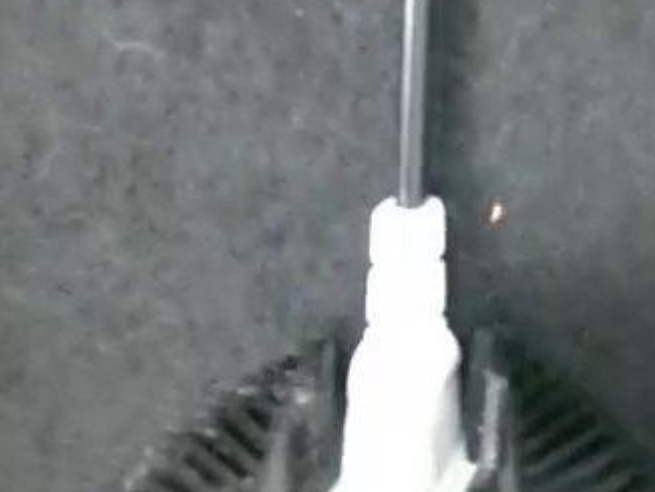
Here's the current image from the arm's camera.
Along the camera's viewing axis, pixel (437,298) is 10.9 cm out.
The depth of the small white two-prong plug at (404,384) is 11.0 cm.
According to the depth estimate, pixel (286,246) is 11.6 cm from the camera.
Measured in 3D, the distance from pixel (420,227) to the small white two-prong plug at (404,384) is 1.9 cm.
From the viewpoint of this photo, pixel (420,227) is 10.8 cm away.
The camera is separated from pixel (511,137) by 10.7 cm.
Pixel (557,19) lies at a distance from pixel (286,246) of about 4.3 cm.
